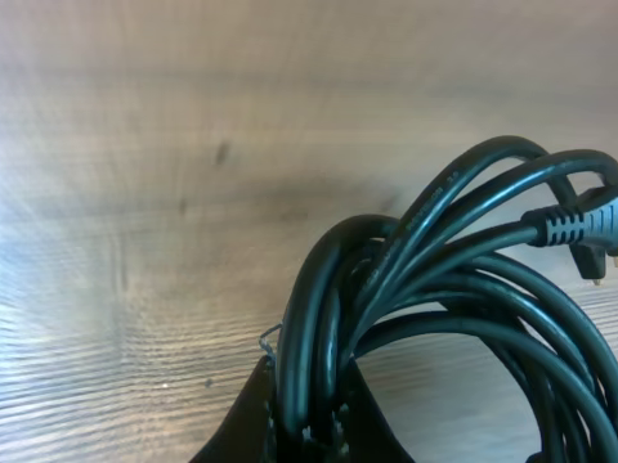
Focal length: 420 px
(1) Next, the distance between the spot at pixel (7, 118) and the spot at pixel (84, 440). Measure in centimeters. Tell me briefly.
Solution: The Euclidean distance from the spot at pixel (7, 118) to the spot at pixel (84, 440) measures 10.6cm.
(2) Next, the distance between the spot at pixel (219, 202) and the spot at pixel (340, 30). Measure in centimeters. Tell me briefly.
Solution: The Euclidean distance from the spot at pixel (219, 202) to the spot at pixel (340, 30) measures 9.1cm.
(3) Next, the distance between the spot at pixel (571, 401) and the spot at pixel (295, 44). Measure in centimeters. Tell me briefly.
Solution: The Euclidean distance from the spot at pixel (571, 401) to the spot at pixel (295, 44) measures 15.4cm.
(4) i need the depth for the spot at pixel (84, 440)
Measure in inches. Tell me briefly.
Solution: The spot at pixel (84, 440) has a depth from the camera of 5.2in.
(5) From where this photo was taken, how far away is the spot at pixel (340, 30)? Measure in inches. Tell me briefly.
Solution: The estimated depth of the spot at pixel (340, 30) from the camera is 7.0in.
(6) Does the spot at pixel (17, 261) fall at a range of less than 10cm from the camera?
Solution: no
